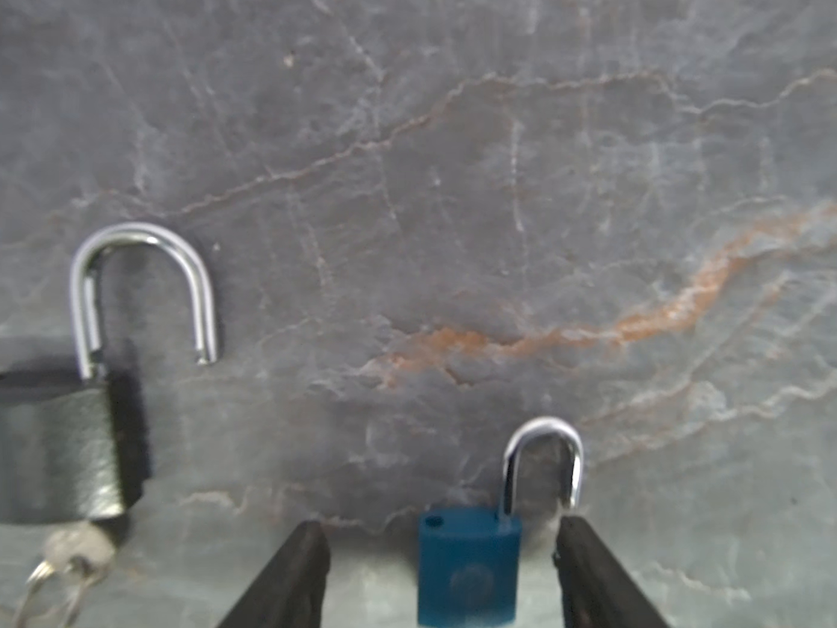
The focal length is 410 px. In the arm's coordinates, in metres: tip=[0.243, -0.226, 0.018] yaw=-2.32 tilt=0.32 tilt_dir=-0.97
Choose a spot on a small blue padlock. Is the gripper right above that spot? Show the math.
Small blue padlock: at (469, 575)
Spot straight below the gripper: (430, 549)
Error right in the picture: about 0.009 m
Error up in the picture: about -0.005 m
Picture right, in the arm's axes = (cos(yaw), sin(yaw)) = (cos(-2.32), sin(-2.32)) = (-0.681, -0.732)
Picture up, in the arm's axes = (-sin(yaw), cos(yaw)) = (0.732, -0.681)
Move = error right * picture right + error up * picture up = 0.009 * (-0.681, -0.732) + (-0.005) * (0.732, -0.681) = (-0.010, -0.003) m
Target = tip + move = (0.243, -0.226) + (-0.010, -0.003) = (0.233, -0.229) m
Distance to move = sqrt((-0.010)^2 + (-0.003)^2) = 0.010 m
Lined up (within 0.02 m)? 0.010 < 0.02, so yes
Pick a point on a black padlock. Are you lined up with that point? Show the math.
Black padlock: at (37, 453)
Spot straight below the gripper: (430, 549)
Error right in the picture: about -0.083 m
Error up in the picture: about 0.026 m
Picture right, in the arm's axes = (cos(yaw), sin(yaw)) = (cos(-2.32), sin(-2.32)) = (-0.681, -0.732)
Picture up, in the arm's axes = (-sin(yaw), cos(yaw)) = (0.732, -0.681)
Move = error right * picture right + error up * picture up = -0.083 * (-0.681, -0.732) + 0.026 * (0.732, -0.681) = (0.076, 0.043) m
Target = tip + move = (0.243, -0.226) + (0.076, 0.043) = (0.319, -0.183) m
Distance to move = sqrt(0.076^2 + 0.043^2) = 0.087 m
Lined up (within 0.02 m)? 0.087 >= 0.02, so no
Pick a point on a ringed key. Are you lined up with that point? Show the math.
Ringed key: at (79, 550)
Spot straight below the gripper: (430, 549)
Error right in the picture: about -0.081 m
Error up in the picture: about -0.001 m
Picture right, in the arm's axes = (cos(yaw), sin(yaw)) = (cos(-2.32), sin(-2.32)) = (-0.681, -0.732)
Picture up, in the arm's axes = (-sin(yaw), cos(yaw)) = (0.732, -0.681)
Move = error right * picture right + error up * picture up = -0.081 * (-0.681, -0.732) + (-0.001) * (0.732, -0.681) = (0.054, 0.060) m
Target = tip + move = (0.243, -0.226) + (0.054, 0.060) = (0.297, -0.166) m
Distance to move = sqrt(0.054^2 + 0.060^2) = 0.081 m
Lined up (within 0.02 m)? 0.081 >= 0.02, so no
